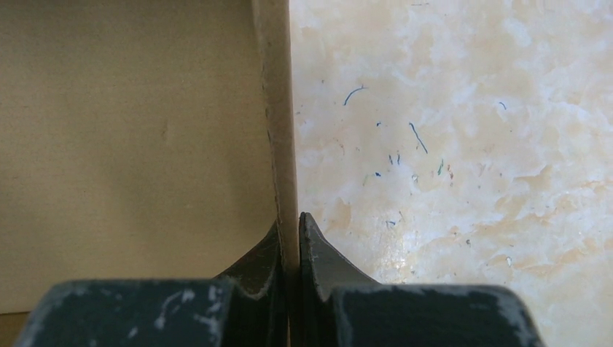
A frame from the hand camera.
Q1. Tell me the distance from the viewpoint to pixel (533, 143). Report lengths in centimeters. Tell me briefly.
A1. In this image, the depth of pixel (533, 143) is roughly 22.1 cm.

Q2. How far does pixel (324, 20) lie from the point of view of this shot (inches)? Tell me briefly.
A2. The distance from the camera to pixel (324, 20) is 9.0 in.

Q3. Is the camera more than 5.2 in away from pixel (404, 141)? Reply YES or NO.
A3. YES

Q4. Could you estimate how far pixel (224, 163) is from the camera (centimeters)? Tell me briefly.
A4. The camera is separated from pixel (224, 163) by 13.6 cm.

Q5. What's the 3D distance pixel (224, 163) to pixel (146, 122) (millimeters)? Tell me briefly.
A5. Pixel (224, 163) and pixel (146, 122) sit about 35 mm from each other.

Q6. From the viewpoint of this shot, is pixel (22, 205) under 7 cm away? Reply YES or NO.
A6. NO

